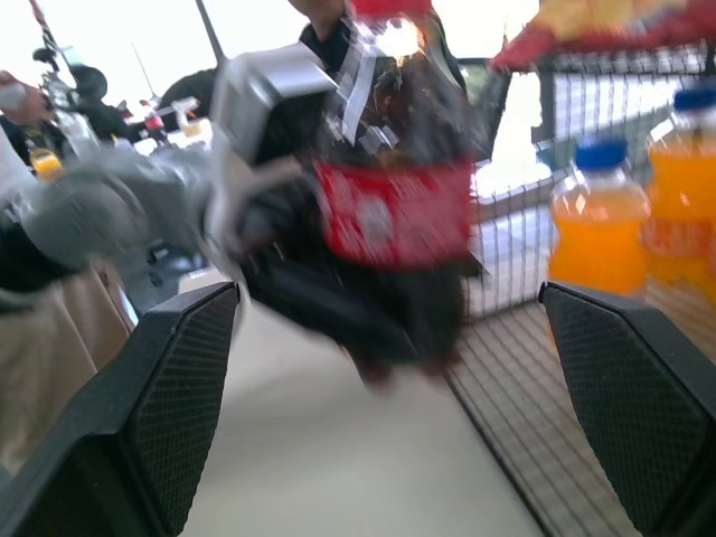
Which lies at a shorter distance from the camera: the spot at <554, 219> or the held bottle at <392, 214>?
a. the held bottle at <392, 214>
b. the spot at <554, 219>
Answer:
a.
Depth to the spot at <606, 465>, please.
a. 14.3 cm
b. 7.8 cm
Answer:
b.
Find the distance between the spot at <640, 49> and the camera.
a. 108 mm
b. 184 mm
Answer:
b.
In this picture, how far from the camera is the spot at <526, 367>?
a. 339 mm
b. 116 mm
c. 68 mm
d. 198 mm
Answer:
a.
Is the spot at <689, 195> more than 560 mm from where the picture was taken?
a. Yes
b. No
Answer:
b.
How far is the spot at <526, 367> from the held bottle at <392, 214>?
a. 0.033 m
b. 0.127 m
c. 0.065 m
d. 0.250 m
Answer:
d.
